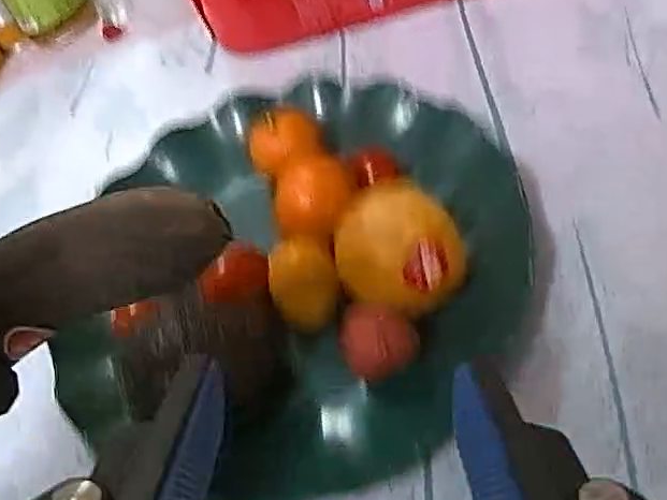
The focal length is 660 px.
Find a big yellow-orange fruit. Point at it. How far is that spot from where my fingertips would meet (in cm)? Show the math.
Where the fingertips would meet: at (342, 380), depth ≈ 12.9 cm
Big yellow-orange fruit: at (396, 238), depth ≈ 26.0 cm
Forward = object depth − fingertip depth = 26.0 − 12.9 = 13.1 cm
Right of the fingertips ≈ 2.3 cm
Down from the fingertips ≈ -2.1 cm
Distance = √(forward² + right² + down²) = √(13.1² + 2.3² + (-2.1)²) = 13.5 cm
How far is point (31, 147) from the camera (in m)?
0.463
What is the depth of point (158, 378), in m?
0.238
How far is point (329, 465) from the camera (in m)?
0.243
